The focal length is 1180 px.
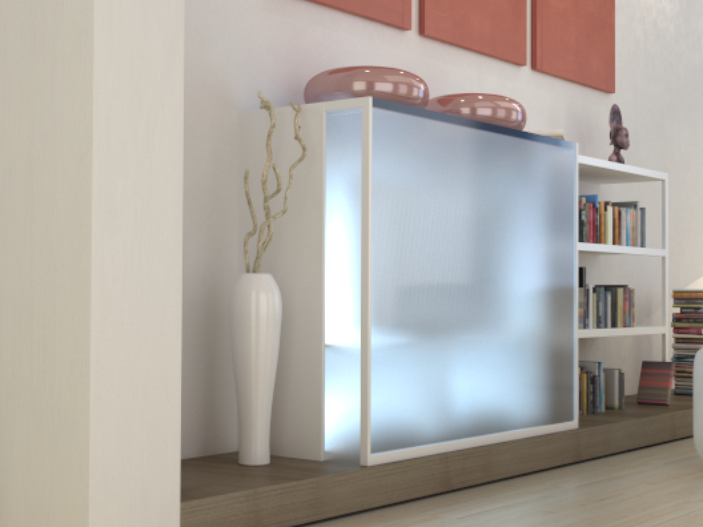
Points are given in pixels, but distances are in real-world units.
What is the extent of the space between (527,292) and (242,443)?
5.30ft

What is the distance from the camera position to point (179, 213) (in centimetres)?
366

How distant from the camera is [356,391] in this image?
4.47 meters

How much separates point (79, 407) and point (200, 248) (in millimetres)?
1391

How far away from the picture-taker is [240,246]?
487cm

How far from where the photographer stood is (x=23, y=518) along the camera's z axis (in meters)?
3.56

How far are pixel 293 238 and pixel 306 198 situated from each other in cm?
17

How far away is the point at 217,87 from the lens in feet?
15.7

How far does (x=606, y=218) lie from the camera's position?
662cm

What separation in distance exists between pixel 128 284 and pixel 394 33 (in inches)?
106

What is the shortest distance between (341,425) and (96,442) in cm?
132

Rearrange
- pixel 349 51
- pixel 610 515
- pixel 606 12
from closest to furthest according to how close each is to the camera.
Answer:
pixel 610 515
pixel 349 51
pixel 606 12

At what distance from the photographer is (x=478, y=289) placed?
16.5ft

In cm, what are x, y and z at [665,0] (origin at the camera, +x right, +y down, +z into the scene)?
(220, -184, 823)

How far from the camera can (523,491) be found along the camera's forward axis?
4851 mm

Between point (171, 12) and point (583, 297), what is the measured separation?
11.3 feet

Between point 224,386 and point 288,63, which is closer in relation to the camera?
point 224,386

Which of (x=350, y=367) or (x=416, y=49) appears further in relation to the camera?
(x=416, y=49)

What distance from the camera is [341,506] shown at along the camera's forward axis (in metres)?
4.25

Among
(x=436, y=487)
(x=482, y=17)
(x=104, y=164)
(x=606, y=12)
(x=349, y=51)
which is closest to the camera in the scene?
(x=104, y=164)

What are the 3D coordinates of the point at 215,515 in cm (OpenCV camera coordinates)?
(-43, 80, 376)

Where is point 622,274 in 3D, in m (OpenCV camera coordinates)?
(1.76, 0.07, 7.65)

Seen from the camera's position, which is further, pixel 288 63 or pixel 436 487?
pixel 288 63
